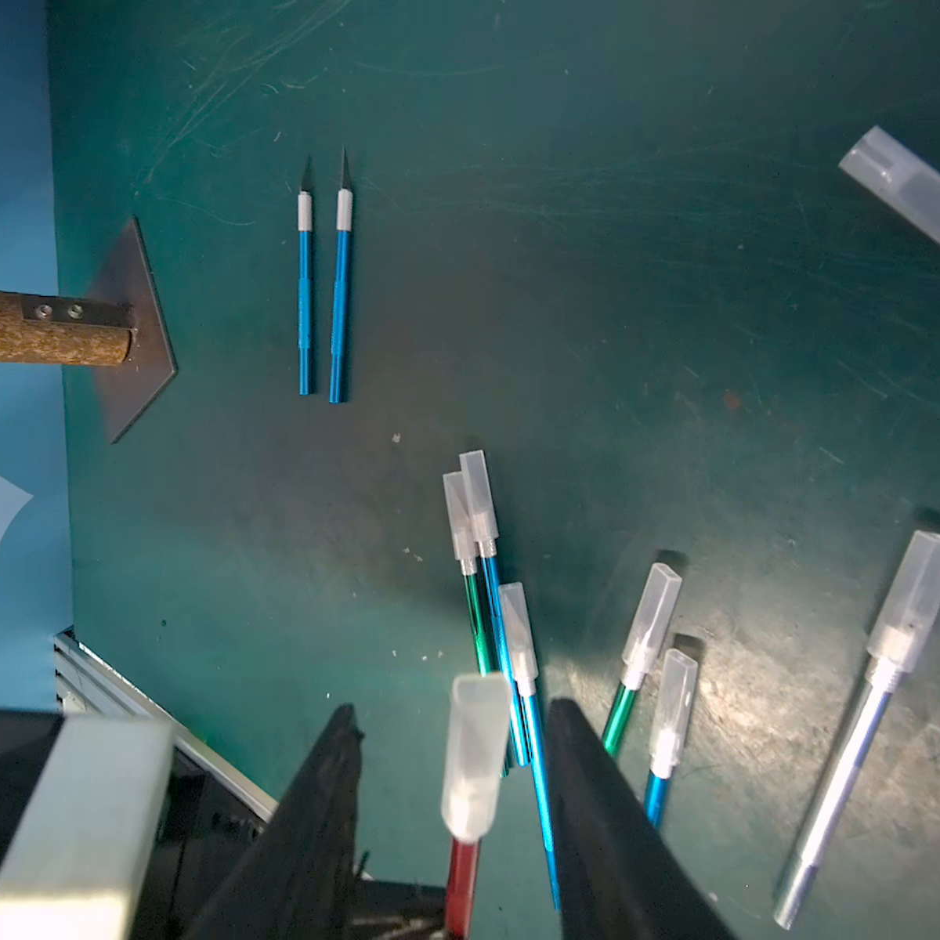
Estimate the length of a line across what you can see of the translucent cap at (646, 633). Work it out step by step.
Real span ≈ 5.0 cm
Endpoints: (629, 687), (668, 567)
Span in the image = √((668 − 629)² + (687 − 567)²) = 126 px
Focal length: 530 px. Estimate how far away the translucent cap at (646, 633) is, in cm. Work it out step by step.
Depth = focal length × real span / span in the image = 530 × 5.0 / 126 = 21.0 cm
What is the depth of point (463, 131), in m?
0.254
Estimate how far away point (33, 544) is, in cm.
59.8
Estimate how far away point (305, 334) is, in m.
0.324
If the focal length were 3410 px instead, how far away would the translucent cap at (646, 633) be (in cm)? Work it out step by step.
Depth = focal length × real span / span in the image = 3410 × 5.0 / 126 = 135.3 cm
